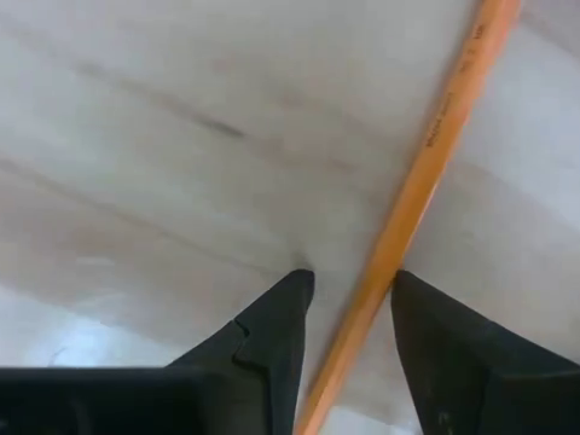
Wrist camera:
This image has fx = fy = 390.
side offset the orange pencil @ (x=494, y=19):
right 2.9 cm
